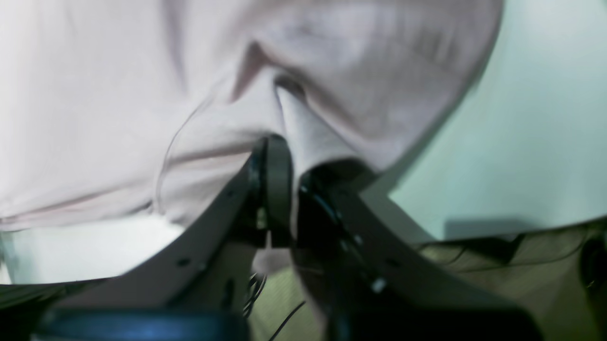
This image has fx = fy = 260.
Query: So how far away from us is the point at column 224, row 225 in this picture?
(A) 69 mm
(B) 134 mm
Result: A
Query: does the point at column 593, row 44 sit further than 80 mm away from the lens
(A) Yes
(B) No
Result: A
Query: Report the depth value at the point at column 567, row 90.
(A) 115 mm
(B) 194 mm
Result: A
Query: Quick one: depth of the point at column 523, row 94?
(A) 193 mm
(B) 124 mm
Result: B
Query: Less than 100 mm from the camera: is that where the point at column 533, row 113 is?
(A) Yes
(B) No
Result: B
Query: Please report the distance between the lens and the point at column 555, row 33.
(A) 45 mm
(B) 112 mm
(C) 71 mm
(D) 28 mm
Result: B
